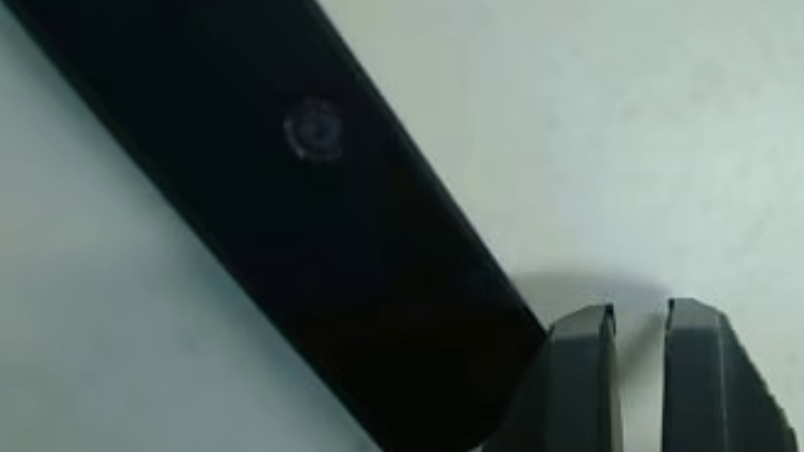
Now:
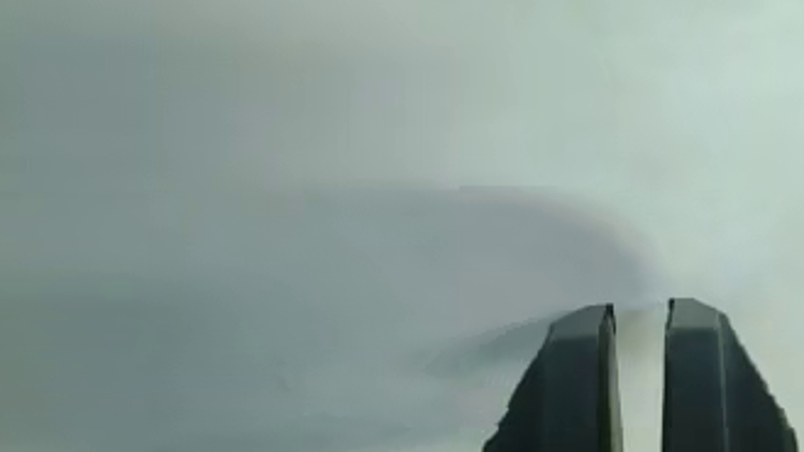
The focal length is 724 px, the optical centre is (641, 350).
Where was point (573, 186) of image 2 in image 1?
out of view
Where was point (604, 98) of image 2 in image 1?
[129, 437]
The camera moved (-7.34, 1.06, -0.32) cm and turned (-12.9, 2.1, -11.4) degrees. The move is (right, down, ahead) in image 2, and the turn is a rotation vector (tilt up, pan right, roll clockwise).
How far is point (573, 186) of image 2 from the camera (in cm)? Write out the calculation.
Same point in image 1: out of view, so can't triangulate
Depth by eye ≈ 11.3 cm
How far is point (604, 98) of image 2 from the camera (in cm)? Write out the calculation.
Same point in image 1: (129, 437)
Lens distortion: small
With the camera's turn undone = (129, 437) rotated by (12.9, -2.1, 11.4) degrees = (89, 164)
Shift in x = 89 - 604 = -515 px
Pixels from centre = 89 - 641 = -552 px
Depth = (focal length * move right - pixels from centre * move ahead) / shift = (724 * (-7.34) - (-552) * (-0.32)) / (-515) = (-5314.16 - 176.64) / (-515) = -5490.8 / (-515) = 10.7 cm
